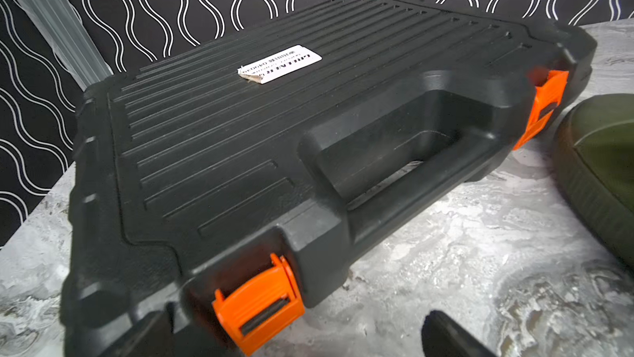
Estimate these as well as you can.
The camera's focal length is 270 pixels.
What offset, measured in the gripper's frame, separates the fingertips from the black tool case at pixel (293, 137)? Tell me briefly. 0.2 cm to the left, 3.9 cm up and 8.2 cm forward in the gripper frame.
